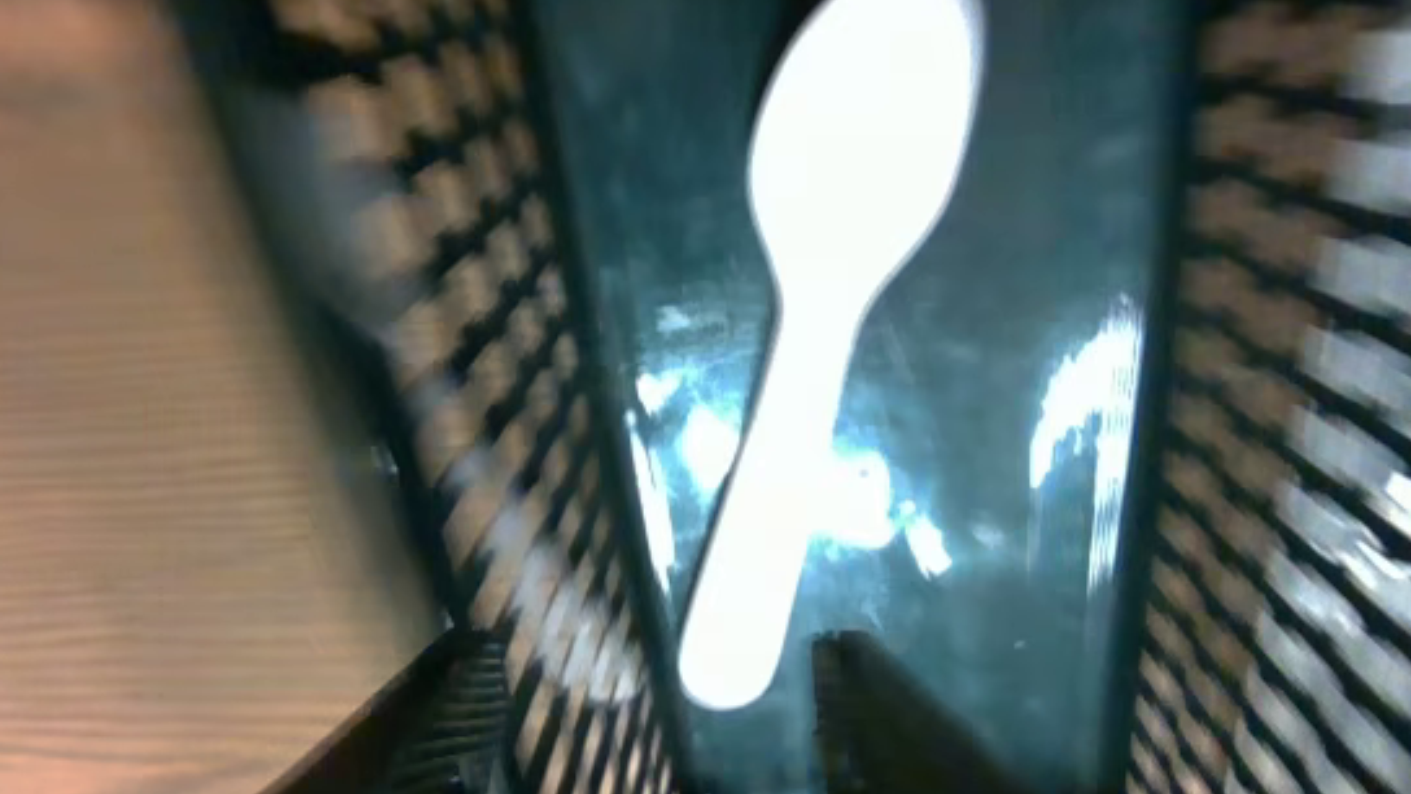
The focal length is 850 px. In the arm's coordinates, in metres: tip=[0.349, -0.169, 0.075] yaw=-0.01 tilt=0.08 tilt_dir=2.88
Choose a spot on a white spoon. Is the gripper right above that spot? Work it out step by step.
White spoon: at (867, 105)
Where the gripper would land: (671, 378)
Gap right in the picture ~ 0.031 m
Gap up in the picture ~ 0.052 m
Picture right, in the arm's axes = (cos(yaw), sin(yaw)) = (cos(-0.01), sin(-0.01)) = (1.000, -0.010)
Picture up, in the arm's axes = (-sin(yaw), cos(yaw)) = (0.010, 1.000)
Move = gap right * picture right + gap up * picture up = 0.031 * (1.000, -0.010) + 0.052 * (0.010, 1.000) = (0.032, 0.052) m
New position = tip + move = (0.349, -0.169) + (0.032, 0.052) = (0.381, -0.117) m
Length of the move = sqrt(0.032**2 + 0.052**2) = 0.061 m
Lined up (within 0.02 m)? 0.061 >= 0.02, so no
